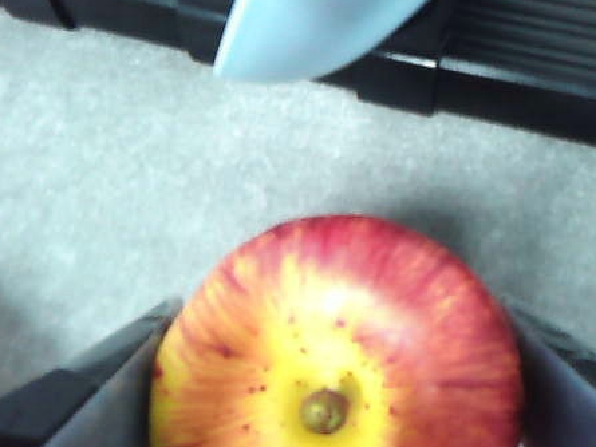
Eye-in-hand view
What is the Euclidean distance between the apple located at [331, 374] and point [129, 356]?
~3.4 cm
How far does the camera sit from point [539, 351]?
~10.7 cm
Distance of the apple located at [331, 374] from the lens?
~10.1 cm
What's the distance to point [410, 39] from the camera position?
~15.7 cm
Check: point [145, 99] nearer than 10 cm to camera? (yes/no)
no
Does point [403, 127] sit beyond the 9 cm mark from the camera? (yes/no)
yes
